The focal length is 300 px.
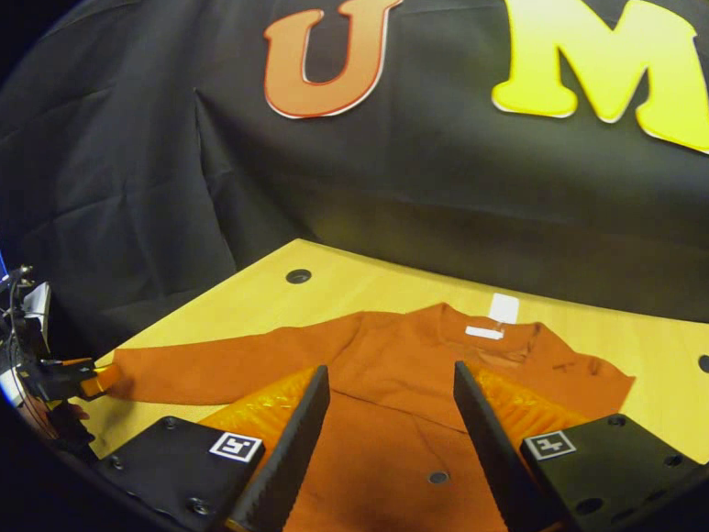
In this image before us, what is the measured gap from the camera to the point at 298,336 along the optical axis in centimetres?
46.8

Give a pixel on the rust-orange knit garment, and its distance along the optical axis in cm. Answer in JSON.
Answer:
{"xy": [391, 425], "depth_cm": 30.1}

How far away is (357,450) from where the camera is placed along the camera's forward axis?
265mm

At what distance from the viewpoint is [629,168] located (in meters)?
0.250

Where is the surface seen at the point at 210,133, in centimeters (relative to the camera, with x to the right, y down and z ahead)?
(-40.6, -39.5, 66.4)

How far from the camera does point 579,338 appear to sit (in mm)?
376

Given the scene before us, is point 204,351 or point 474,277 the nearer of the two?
point 204,351

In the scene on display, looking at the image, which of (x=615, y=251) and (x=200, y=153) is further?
(x=200, y=153)

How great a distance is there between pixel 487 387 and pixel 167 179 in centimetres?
88.7

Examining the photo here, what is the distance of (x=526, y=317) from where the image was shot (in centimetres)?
45.6

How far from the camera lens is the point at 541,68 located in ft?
0.843

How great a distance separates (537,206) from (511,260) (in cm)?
13.4

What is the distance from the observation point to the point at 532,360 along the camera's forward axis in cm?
35.7

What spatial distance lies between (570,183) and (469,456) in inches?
16.54

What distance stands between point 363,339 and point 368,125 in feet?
1.320

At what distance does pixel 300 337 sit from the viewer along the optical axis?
46.8 centimetres

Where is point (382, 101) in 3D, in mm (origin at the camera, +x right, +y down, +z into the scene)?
(38, -305, 416)

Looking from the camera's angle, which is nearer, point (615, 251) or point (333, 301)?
point (615, 251)
